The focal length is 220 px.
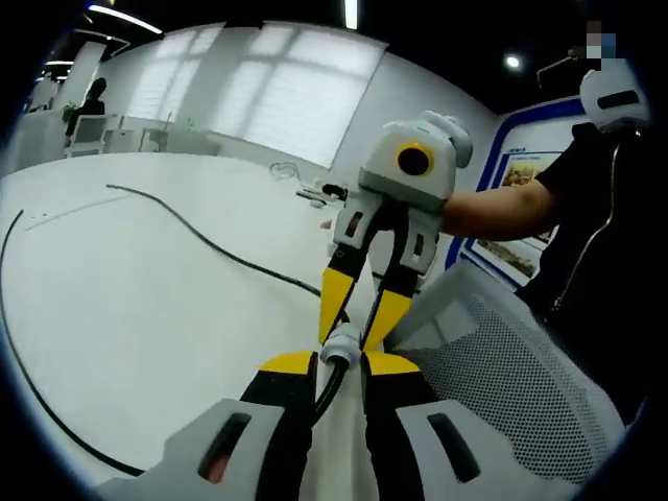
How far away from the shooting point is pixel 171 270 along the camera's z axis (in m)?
0.221

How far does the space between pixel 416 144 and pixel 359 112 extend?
236.2cm

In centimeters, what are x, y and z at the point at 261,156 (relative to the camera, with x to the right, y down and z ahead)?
(-86.2, -109.6, 223.7)

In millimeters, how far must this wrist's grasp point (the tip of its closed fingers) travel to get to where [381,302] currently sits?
45

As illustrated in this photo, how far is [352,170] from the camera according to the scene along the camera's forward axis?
2221 millimetres

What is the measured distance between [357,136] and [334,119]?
31.5cm

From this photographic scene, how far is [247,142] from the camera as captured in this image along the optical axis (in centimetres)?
219.6

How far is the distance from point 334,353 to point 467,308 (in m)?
0.207

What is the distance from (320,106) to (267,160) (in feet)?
2.760

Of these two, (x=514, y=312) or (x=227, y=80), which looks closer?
(x=514, y=312)

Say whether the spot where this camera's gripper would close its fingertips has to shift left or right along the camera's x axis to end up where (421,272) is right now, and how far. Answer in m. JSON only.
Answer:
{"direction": "right", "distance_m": 0.058}

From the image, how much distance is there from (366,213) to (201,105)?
3213 millimetres

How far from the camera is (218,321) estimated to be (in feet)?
0.643

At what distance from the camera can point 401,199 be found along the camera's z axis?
18.0 cm

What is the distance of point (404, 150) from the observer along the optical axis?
0.142 meters

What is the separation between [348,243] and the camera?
16.3 centimetres

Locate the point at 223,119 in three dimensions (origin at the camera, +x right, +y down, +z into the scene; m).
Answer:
(-1.399, -1.640, 2.101)

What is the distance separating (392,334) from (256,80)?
291.5 cm

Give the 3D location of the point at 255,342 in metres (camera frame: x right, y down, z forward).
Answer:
(-0.081, 0.089, 0.196)

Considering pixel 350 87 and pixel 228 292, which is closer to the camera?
pixel 228 292

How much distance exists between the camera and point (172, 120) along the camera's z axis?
2078mm

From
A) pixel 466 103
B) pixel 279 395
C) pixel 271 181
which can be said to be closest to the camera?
pixel 279 395

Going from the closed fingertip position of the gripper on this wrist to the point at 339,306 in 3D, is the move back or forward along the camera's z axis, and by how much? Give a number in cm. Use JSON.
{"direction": "forward", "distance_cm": 2.7}

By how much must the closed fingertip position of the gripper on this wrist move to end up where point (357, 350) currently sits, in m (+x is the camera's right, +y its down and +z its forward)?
(0.008, -0.002, 0.003)

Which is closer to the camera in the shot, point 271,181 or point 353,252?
point 353,252

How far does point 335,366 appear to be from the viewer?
111 millimetres

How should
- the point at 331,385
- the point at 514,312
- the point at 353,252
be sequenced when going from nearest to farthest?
the point at 331,385 → the point at 353,252 → the point at 514,312
